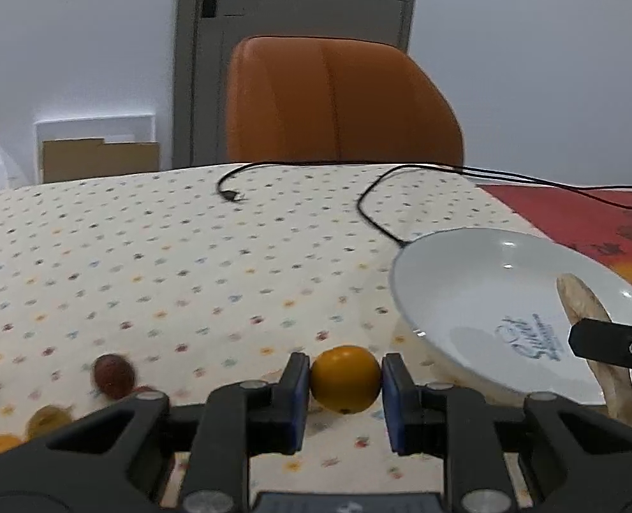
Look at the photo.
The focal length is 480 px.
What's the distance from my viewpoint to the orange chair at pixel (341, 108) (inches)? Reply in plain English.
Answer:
Relative to the camera, the orange chair at pixel (341, 108) sits at a depth of 30.4 inches.
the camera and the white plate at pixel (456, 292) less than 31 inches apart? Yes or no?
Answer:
yes
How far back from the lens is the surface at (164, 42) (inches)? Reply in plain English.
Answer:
In camera coordinates, the surface at (164, 42) has a depth of 58.9 inches.
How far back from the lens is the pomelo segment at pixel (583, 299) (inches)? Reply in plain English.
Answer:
The distance between the lens and the pomelo segment at pixel (583, 299) is 8.2 inches.
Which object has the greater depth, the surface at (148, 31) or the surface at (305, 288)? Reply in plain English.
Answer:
Comparing the surface at (305, 288) and the surface at (148, 31), the more distant object is the surface at (148, 31).
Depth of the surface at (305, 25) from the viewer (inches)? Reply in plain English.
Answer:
The surface at (305, 25) lies at roughly 62.9 inches from the camera.
